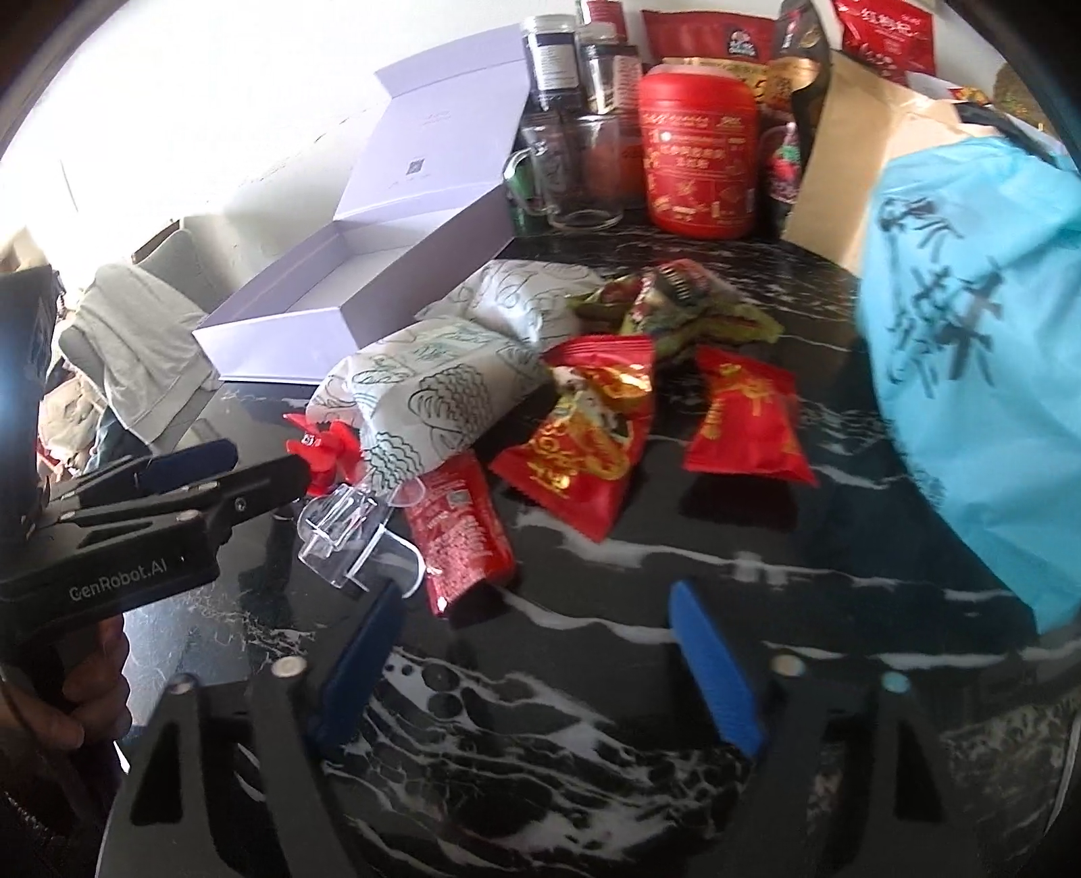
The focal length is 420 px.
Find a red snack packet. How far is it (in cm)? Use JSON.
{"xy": [575, 465], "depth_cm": 15.3}
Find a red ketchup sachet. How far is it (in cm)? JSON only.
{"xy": [459, 535], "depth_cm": 14.7}
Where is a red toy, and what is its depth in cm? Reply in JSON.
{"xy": [332, 452], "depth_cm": 17.4}
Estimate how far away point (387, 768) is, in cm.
10.6
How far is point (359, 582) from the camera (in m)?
0.155
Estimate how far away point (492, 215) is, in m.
0.306
